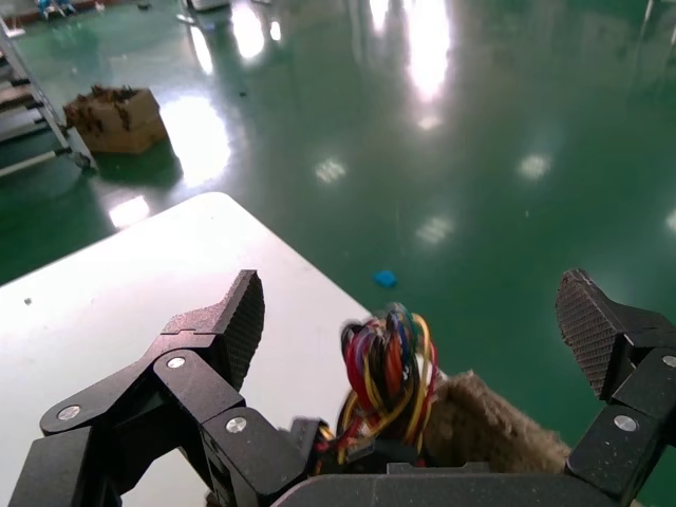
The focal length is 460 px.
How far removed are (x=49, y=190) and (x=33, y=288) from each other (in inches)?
71.12

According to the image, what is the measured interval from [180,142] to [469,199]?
1.529 metres

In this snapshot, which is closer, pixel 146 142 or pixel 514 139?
pixel 514 139

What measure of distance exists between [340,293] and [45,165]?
96.77 inches

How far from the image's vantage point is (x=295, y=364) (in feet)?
1.803

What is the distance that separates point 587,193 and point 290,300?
1.409 meters

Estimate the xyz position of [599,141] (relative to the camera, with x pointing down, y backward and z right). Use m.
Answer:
(-0.475, -1.851, 1.102)

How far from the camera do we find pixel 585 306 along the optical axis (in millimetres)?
122

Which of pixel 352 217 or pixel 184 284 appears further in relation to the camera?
pixel 352 217

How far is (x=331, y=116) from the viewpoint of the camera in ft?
7.777

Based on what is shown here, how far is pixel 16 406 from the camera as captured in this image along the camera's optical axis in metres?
0.577

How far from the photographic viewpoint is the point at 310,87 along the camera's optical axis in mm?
2697

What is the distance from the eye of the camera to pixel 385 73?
2.704 meters

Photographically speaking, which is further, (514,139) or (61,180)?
(61,180)

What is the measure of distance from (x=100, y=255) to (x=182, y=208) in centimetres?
15.3

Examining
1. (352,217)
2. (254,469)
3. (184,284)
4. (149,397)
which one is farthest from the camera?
(352,217)

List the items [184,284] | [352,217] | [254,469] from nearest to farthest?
[254,469] < [184,284] < [352,217]

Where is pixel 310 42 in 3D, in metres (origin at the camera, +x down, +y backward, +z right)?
(-1.507, -3.326, -0.194)

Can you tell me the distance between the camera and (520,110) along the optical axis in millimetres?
2128

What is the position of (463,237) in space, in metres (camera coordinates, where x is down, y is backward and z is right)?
(-0.056, -1.544, 0.428)

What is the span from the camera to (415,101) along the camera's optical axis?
2.350 meters

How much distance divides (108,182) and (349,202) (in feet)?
3.960

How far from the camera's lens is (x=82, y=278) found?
0.746 meters
